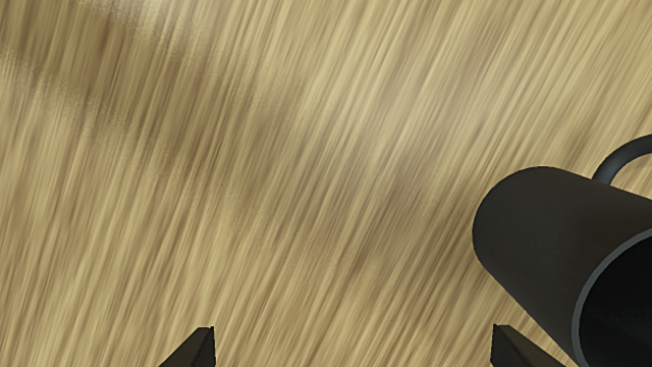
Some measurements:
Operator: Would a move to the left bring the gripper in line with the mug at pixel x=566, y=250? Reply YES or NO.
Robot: NO
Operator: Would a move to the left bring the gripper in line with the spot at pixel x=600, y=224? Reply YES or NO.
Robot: NO
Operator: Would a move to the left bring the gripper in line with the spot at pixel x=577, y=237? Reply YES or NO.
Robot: NO
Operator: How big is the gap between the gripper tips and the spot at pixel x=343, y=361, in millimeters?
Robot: 178 millimeters
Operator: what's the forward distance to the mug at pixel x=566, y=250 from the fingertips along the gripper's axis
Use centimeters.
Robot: 5.5 centimeters
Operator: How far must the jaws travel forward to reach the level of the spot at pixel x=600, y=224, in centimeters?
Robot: 5.3 centimeters
